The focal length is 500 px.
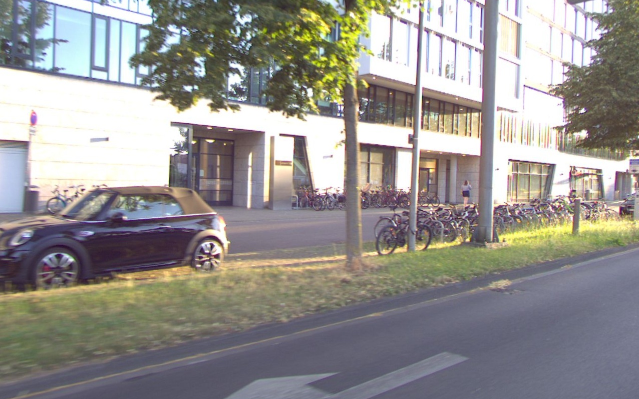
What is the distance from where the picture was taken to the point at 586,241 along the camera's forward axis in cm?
1352

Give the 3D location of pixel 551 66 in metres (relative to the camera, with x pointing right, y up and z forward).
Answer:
(21.05, 11.80, 48.34)

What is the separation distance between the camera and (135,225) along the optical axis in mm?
7260

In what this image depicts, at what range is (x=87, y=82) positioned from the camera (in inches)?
686

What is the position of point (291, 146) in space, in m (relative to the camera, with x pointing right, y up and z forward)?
(-1.40, 2.47, 24.08)

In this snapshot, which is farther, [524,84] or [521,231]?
[524,84]

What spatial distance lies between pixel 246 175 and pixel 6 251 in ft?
61.7

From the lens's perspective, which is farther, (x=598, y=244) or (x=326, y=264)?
(x=598, y=244)

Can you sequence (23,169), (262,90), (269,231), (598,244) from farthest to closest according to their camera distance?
(23,169)
(269,231)
(598,244)
(262,90)

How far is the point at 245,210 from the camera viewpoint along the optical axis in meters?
21.7

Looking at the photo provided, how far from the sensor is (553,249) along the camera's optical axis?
11.6 metres

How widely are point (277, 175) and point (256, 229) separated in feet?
26.7

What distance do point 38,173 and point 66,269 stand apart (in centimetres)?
1171

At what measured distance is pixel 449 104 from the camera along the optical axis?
3917 cm

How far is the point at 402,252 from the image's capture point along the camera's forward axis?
1030 cm

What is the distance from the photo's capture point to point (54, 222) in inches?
263

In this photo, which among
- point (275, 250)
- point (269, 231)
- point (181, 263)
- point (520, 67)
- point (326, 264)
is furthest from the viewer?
point (520, 67)

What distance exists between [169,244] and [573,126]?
2356 cm

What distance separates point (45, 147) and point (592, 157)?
2196 inches

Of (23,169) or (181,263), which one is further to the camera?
(23,169)

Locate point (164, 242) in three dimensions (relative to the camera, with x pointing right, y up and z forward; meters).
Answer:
(-2.48, -0.66, 7.67)

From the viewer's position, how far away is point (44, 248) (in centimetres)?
654

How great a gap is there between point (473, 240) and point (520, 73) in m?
30.1
